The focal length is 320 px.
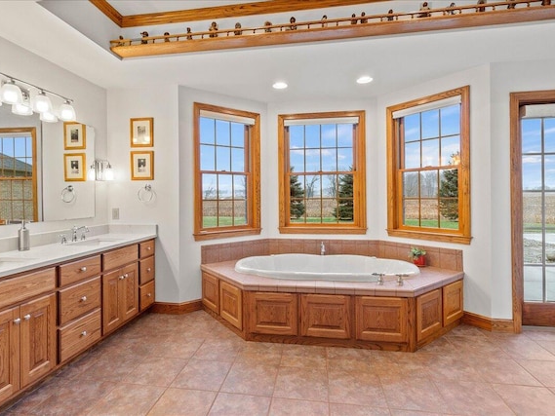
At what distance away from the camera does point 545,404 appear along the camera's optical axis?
6.61 feet

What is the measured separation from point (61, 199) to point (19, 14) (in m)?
1.47

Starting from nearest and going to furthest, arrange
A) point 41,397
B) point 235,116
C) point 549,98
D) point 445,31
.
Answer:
point 41,397, point 445,31, point 549,98, point 235,116

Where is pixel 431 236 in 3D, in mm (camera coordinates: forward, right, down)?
(3399, 1579, 291)

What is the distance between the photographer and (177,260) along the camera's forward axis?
3.42 metres

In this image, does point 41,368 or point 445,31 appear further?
point 445,31

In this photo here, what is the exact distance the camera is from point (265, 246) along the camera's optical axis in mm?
3982

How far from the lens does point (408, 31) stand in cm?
249

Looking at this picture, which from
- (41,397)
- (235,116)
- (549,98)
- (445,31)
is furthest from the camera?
(235,116)

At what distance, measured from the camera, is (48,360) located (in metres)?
2.05

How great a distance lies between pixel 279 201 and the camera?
4.00 meters

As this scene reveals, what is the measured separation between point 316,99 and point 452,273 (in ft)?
7.81

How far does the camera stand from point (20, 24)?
2.21 m

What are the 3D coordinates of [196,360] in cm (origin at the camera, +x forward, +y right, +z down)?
(245, -62, 117)

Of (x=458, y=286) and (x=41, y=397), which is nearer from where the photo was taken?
(x=41, y=397)

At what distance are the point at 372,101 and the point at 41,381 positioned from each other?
13.2 ft

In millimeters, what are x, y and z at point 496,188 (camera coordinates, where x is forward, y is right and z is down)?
(3034, 1996, -178)

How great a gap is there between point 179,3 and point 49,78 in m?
1.33

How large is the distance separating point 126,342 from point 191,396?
103 cm

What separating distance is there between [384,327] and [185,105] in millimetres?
2886

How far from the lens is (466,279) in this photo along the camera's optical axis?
3176mm

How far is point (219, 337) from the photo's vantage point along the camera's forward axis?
2.86 m
